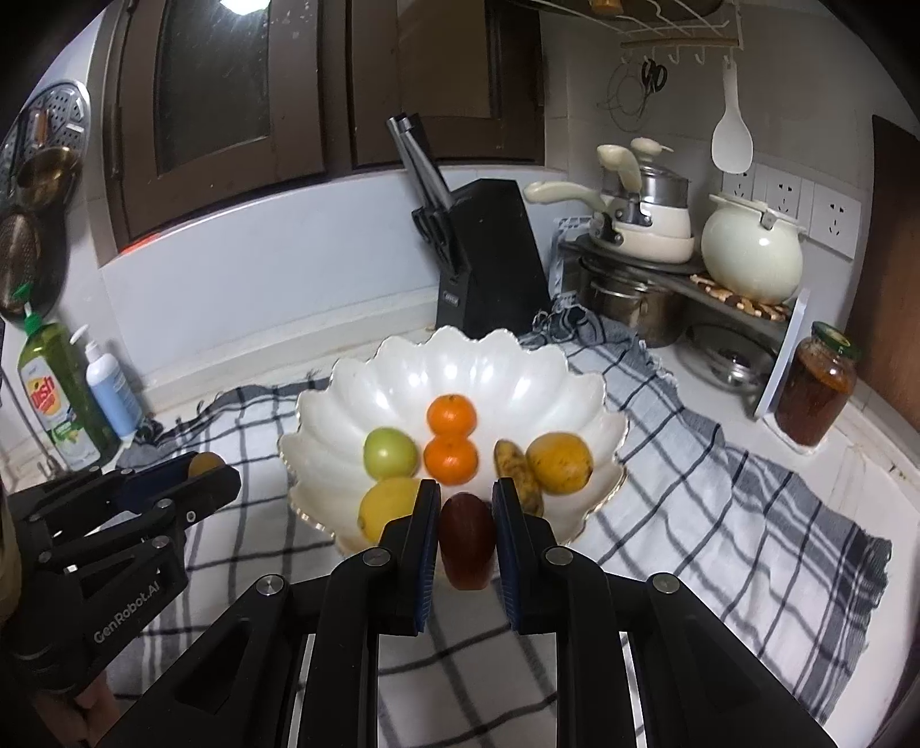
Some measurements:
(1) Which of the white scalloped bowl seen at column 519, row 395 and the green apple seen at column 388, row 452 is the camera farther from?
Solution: The white scalloped bowl
